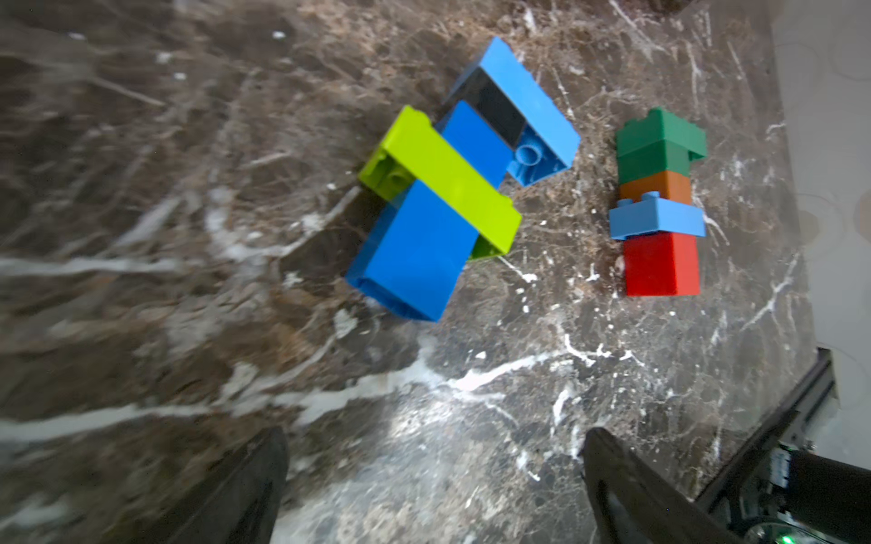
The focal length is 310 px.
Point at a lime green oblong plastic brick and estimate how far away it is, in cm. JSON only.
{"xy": [413, 155], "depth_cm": 11.0}
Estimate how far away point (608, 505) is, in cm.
8.3
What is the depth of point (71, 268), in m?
0.088
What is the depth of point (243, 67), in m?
0.113
